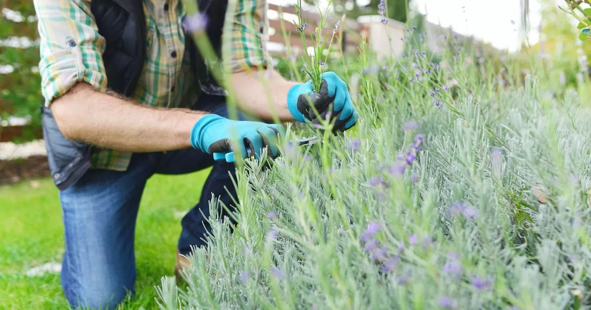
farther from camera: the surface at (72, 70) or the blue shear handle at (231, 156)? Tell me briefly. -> Looks like the surface at (72, 70).
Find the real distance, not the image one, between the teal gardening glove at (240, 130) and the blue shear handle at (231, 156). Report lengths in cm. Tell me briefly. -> Best guess: 5.1cm.
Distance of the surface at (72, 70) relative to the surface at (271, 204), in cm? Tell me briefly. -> It's about 58.2cm.
